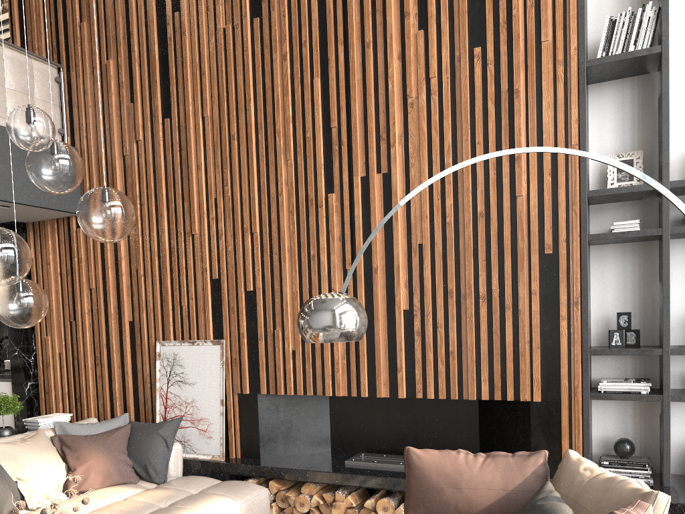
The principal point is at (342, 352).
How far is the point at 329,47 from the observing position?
427 cm

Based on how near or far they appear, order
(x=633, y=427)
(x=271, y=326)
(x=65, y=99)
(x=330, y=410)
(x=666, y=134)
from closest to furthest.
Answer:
(x=666, y=134) → (x=633, y=427) → (x=271, y=326) → (x=330, y=410) → (x=65, y=99)

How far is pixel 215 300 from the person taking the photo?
4.89 metres

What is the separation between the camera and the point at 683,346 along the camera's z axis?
3.79m

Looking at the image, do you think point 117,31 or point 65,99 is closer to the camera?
point 117,31

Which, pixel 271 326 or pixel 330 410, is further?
pixel 330 410

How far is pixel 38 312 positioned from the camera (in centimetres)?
275

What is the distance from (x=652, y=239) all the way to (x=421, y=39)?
204cm

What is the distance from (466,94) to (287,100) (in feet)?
4.52

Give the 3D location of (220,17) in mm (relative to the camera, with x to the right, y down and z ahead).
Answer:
(-968, -2658, 4644)

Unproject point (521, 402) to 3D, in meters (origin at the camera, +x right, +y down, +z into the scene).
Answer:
(1.21, 0.34, 3.97)

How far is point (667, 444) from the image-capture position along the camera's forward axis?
367cm

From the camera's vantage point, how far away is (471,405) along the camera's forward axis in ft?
14.7

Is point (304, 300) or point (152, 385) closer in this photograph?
point (304, 300)

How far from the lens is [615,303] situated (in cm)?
405

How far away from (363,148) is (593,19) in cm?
176

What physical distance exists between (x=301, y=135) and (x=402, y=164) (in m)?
0.86

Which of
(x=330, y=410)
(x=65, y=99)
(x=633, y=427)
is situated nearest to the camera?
(x=633, y=427)

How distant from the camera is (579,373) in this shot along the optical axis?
371 centimetres

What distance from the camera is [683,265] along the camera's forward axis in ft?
12.7

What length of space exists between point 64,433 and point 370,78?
355cm

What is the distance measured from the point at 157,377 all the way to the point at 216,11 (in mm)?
3030

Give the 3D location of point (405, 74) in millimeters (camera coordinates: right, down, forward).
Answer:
(439, -1929, 4068)
